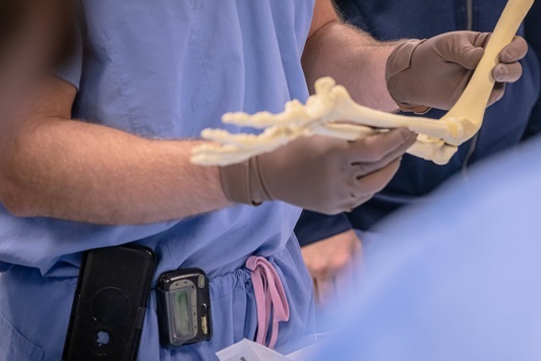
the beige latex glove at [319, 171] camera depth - 1.4 m
